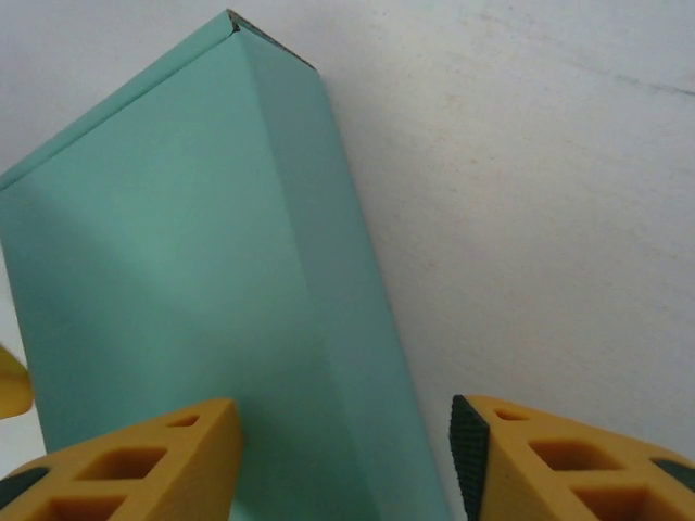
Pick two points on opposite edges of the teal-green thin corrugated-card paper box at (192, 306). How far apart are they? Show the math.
Physical size ~ 11.0 cm
Opposite edges: (27, 354), (373, 254)
Size in pixels = sqrt((373 - 27)**2 + (354 - 254)**2) = 360 px
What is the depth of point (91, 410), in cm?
11.9
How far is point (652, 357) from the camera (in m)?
0.095
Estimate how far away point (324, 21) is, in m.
0.125
